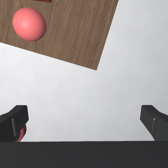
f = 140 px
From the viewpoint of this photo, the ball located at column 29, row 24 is 10.5 in away.
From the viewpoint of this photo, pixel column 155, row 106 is 14.7 in away.
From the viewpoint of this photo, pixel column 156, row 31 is 12.8 in away.
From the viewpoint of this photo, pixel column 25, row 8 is 10.7 in away.
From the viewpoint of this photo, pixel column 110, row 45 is 13.2 in away.
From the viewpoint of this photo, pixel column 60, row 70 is 14.0 in away.
